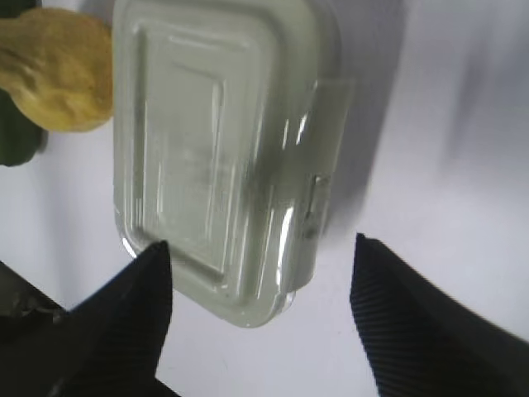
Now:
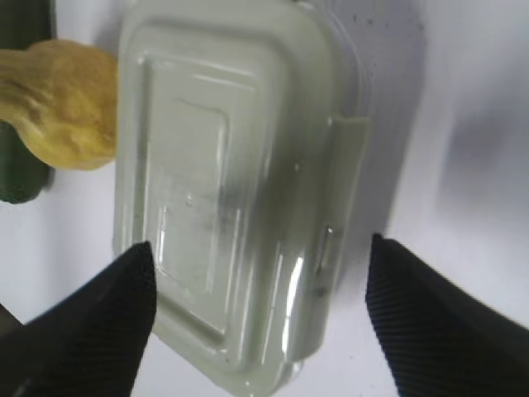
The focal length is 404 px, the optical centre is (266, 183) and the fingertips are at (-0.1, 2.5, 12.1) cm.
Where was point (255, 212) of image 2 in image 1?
[248, 169]
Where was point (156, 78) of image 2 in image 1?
[151, 46]
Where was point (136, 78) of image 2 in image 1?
[132, 46]
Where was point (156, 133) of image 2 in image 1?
[153, 98]
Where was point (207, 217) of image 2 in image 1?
[203, 171]
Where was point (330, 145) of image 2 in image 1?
[317, 106]
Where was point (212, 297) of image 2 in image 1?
[211, 242]
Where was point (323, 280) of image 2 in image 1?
[312, 223]
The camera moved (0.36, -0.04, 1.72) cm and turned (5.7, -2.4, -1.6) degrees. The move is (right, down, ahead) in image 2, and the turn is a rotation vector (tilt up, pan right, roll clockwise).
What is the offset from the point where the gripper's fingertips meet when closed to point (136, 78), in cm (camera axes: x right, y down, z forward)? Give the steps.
Same point in image 1: (132, 46)
Lens distortion: small
With the camera's turn undone = (132, 46) rotated by (-5.7, 2.4, 1.6) degrees = (157, 88)
Parallax in x = 157 - 136 = 21 px
Pixels from centre = 157 - 266 = -109 px
Depth = (focal length × move right - pixels from centre × move ahead) / parallax = (404 × 0.36 - (-109) × 1.72) / 21 = (145.44 - (-187.48)) / 21 = 332.92 / 21 = 15.9 cm
Right of the camera = (x - centre x) × depth / focal length = (136 - 266) × 15.9 / 404 = -5.1 cm
Down from the camera = (y - centre y) × depth / focal length = (78 - 183) × 15.9 / 404 = -4.1 cm
From the fingertips = (right, down, depth) - fingertips = (-5.1, -4.1, 15.9) - (-0.1, 2.5, 12.1) = (-5.0, -6.6, 3.8) cm
Would closing now pinch that exact spot? no
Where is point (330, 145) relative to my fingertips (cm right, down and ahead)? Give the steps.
Same point in image 1: (317, 106)
Lens distortion: small
With the camera's turn undone = (317, 106) rotated by (-5.7, 2.4, 1.6) degrees = (335, 148)
Parallax in x = 335 - 330 = 5 px, too small to triangulate
Depth ≈ 11.7 cm
Right of the camera = (x - centre x) × depth / focal length = (330 - 266) × 11.7 / 404 = 1.9 cm
Down from the camera = (y - centre y) × depth / focal length = (145 - 183) × 11.7 / 404 = -1.1 cm
From the fingertips = (right, down, depth) - fingertips = (1.9, -1.1, 11.7) - (-0.1, 2.5, 12.1) = (2.0, -3.6, -0.4) cm
Would closing now pinch that exact spot? no
